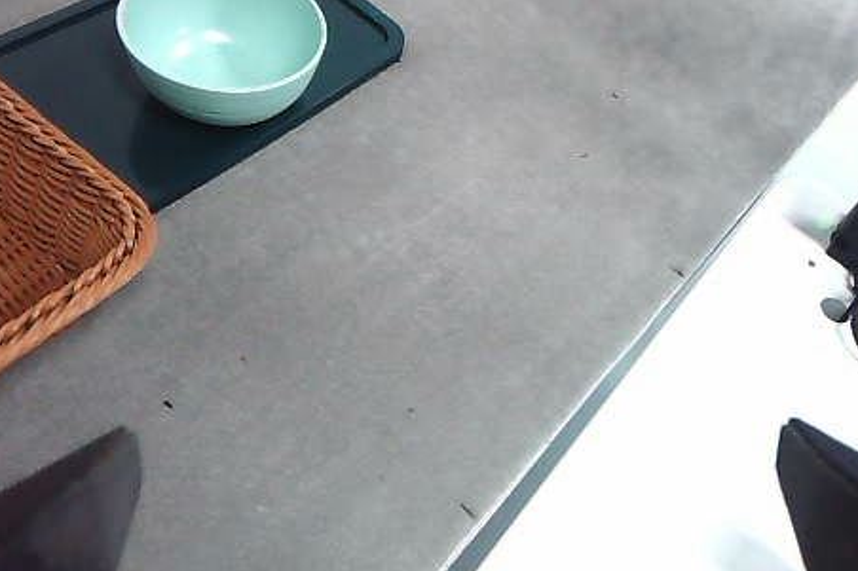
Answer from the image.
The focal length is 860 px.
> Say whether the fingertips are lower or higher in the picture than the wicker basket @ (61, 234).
lower
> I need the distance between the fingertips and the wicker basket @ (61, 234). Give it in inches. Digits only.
15.1
